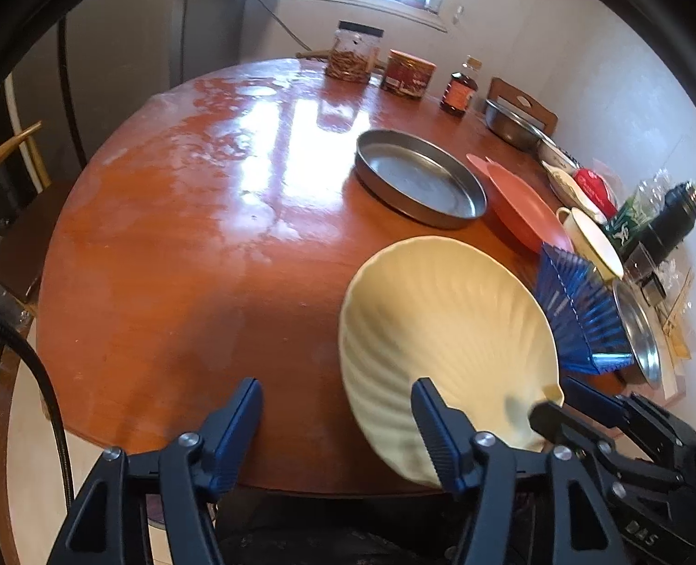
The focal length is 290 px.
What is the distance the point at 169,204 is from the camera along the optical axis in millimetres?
175

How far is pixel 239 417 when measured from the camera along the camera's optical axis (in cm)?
8.3

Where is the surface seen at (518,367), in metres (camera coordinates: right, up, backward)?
(0.110, -0.052, -0.152)

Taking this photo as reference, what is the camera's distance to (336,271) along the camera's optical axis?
0.570ft

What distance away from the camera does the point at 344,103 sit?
36.9 centimetres

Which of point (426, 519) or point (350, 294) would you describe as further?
point (426, 519)

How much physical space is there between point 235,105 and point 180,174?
17.7cm

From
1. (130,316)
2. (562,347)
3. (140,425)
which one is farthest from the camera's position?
(562,347)

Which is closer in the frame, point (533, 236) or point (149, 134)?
point (533, 236)

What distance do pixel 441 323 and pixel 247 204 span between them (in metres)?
0.154

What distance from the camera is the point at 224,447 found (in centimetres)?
6.7

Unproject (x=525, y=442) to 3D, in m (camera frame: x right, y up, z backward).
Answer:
(0.099, -0.084, -0.114)

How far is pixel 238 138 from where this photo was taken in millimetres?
245

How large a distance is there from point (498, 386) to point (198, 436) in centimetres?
15.8

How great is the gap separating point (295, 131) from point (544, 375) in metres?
0.315

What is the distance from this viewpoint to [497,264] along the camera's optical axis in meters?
0.174

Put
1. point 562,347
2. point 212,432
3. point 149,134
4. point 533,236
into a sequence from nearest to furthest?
point 212,432, point 562,347, point 533,236, point 149,134

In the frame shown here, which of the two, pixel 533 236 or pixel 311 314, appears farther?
pixel 533 236

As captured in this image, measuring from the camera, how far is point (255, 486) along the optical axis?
0.310 feet

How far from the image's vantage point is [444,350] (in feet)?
0.496

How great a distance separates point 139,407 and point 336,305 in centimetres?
12.0

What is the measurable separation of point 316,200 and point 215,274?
0.316 feet

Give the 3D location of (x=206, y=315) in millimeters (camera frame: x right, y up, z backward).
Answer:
(-75, -16, -136)
